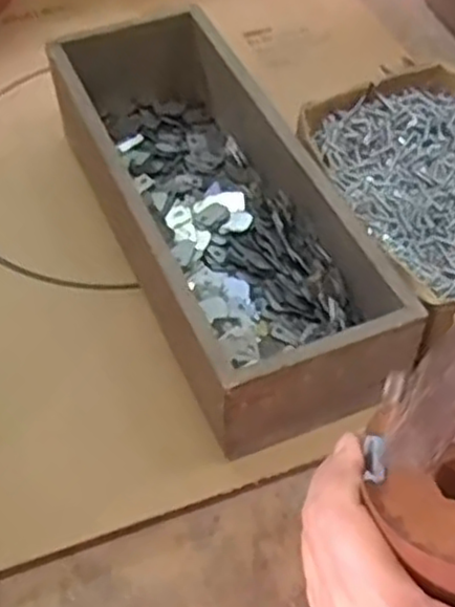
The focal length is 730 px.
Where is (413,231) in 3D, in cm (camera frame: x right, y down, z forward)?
(10.1, -3.6, 41.4)

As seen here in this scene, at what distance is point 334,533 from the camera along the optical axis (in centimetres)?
24.6

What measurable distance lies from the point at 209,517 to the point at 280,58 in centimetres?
37.0

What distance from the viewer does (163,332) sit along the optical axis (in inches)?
15.84

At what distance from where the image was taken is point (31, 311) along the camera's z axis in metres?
0.42

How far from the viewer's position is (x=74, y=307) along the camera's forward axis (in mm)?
419

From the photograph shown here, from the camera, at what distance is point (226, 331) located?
0.38 meters

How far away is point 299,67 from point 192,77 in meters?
0.10

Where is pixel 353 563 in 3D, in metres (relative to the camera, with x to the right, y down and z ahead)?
(0.044, 0.091, 0.243)

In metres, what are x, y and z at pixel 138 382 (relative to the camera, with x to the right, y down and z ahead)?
(-0.047, 0.043, 0.386)

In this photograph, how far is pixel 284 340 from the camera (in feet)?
1.23

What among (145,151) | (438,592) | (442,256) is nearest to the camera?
(438,592)

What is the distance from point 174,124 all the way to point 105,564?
0.964 ft

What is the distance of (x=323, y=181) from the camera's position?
1.294 feet

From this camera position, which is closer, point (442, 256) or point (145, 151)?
point (442, 256)

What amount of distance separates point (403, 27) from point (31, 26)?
0.910 feet

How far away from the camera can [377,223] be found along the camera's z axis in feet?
1.36

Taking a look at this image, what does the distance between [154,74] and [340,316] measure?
0.731 ft

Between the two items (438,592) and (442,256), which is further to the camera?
(442,256)

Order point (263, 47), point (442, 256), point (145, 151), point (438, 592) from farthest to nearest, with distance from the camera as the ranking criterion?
1. point (263, 47)
2. point (145, 151)
3. point (442, 256)
4. point (438, 592)

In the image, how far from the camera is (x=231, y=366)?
1.037 feet

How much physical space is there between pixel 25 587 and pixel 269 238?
8.96 inches

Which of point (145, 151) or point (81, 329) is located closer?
point (81, 329)
